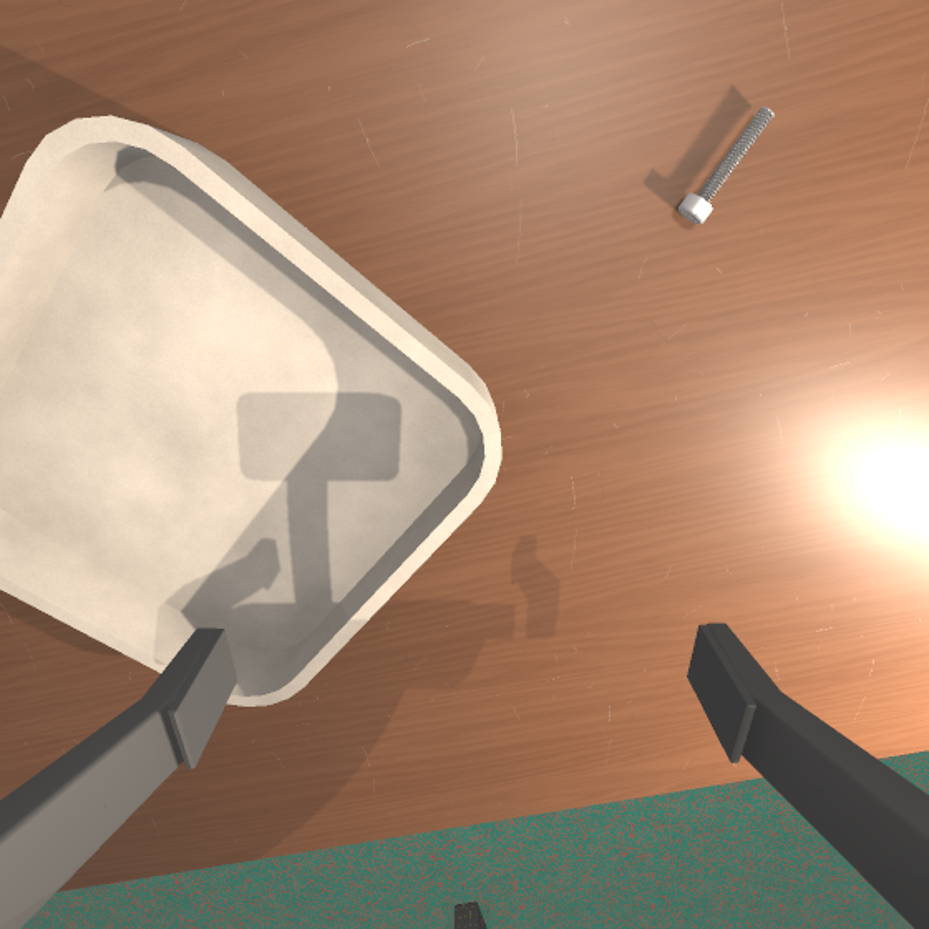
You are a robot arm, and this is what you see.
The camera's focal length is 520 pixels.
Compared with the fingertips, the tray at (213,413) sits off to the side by 4.4 inches left.
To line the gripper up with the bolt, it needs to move 4.0 inches right.
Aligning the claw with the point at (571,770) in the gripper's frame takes 2.8 inches right and 9.1 inches down.
